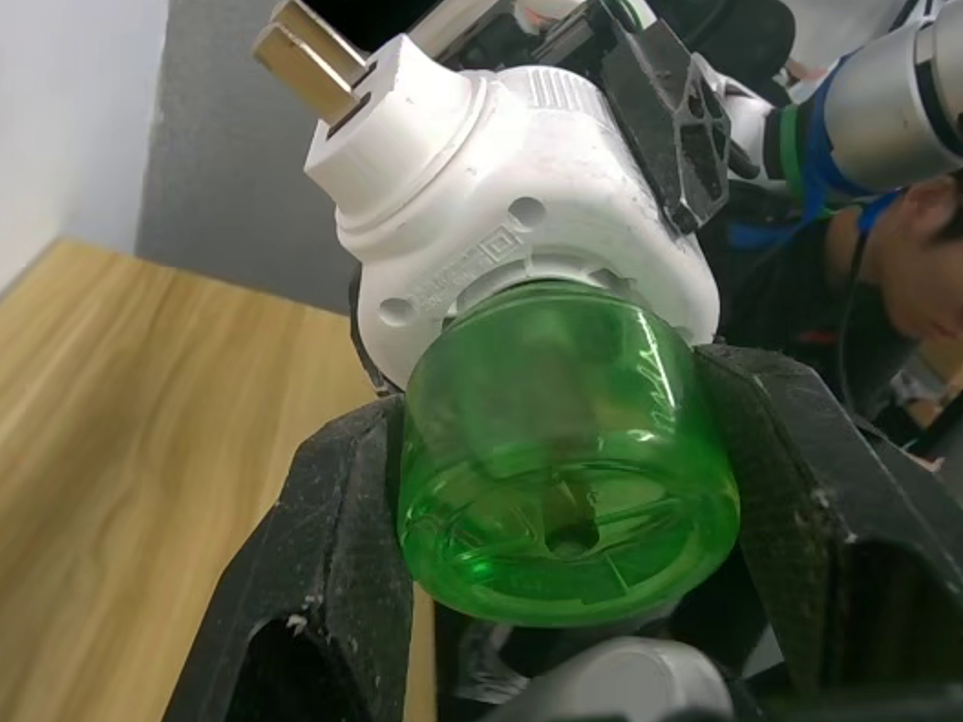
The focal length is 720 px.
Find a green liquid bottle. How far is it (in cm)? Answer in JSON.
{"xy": [569, 467], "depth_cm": 8.1}
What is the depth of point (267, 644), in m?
0.062
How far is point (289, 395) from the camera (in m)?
0.439
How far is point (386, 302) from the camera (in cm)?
11.3
